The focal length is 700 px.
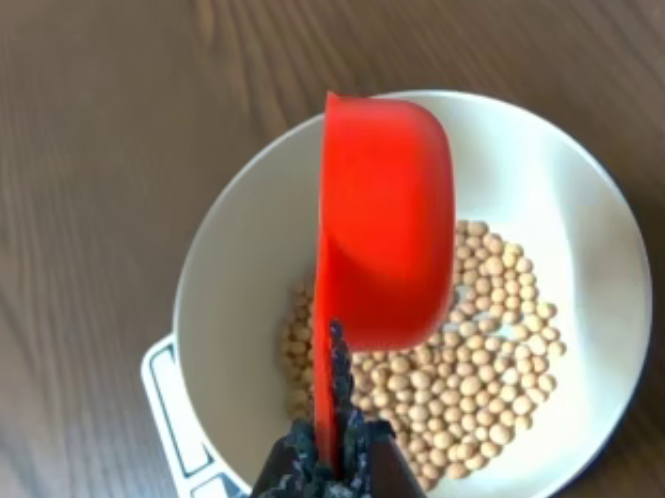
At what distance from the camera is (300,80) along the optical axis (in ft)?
1.431

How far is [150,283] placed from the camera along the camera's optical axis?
0.402 meters

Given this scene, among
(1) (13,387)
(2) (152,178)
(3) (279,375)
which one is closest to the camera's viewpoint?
(3) (279,375)

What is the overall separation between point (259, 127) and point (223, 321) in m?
0.181

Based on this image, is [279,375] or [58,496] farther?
[58,496]

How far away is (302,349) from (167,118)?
0.222 m

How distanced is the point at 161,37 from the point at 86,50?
6.4 centimetres

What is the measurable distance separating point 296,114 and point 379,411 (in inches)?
8.32

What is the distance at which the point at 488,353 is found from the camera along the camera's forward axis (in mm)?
284

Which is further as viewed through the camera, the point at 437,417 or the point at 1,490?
the point at 1,490

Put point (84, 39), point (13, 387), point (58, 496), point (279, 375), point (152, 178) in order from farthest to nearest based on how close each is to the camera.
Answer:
point (84, 39), point (152, 178), point (13, 387), point (58, 496), point (279, 375)

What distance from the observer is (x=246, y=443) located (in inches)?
9.85

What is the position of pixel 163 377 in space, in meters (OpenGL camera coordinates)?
(-0.087, -0.066, -0.354)

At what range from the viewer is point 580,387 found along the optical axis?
257mm

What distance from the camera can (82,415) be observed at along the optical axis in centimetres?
37.7

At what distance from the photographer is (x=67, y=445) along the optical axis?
37.2 cm

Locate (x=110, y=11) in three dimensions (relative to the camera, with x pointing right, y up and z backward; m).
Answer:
(-0.170, 0.182, -0.524)

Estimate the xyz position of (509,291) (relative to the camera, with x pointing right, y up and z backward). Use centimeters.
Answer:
(7.4, -1.8, -29.3)

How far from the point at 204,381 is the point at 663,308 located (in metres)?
0.205

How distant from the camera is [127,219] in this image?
429 mm

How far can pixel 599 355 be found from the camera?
246mm

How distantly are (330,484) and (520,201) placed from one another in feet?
0.732

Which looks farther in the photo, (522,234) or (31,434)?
(31,434)
